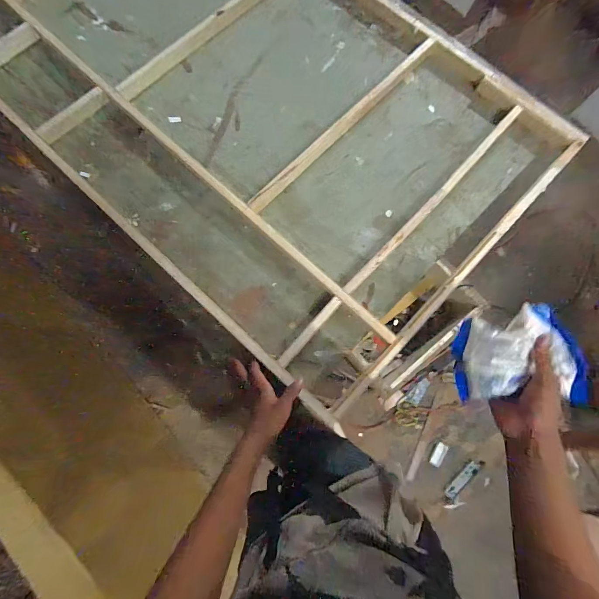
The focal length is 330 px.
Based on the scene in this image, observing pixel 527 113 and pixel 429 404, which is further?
pixel 429 404

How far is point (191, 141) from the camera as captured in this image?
71.3cm

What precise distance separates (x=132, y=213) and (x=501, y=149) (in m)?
0.79

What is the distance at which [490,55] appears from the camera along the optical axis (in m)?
2.01

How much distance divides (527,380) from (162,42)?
1.05 metres

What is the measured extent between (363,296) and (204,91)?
1.923 ft

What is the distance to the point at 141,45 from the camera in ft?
2.61

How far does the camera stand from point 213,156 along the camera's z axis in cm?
70.7

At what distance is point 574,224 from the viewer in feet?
5.61

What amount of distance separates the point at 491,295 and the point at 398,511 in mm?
1565

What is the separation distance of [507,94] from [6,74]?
1.13 meters

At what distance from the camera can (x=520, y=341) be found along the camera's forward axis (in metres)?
0.42

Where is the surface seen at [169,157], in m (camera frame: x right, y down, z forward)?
(-0.274, -0.299, 0.696)

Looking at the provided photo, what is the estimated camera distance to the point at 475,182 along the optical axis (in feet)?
2.27

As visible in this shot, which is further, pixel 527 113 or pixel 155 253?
pixel 527 113

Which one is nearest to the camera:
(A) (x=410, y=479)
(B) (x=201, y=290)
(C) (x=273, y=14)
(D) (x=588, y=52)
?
(B) (x=201, y=290)

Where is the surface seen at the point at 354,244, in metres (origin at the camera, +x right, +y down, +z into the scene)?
(0.113, -0.112, 0.673)

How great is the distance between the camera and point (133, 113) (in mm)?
710

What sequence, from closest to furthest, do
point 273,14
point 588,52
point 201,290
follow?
1. point 201,290
2. point 273,14
3. point 588,52

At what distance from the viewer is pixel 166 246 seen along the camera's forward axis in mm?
655

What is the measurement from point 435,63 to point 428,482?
144.4 centimetres

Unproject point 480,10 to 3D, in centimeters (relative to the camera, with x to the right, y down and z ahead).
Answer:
(103.5, -165.9, 189.1)

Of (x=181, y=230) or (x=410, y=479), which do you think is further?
(x=410, y=479)
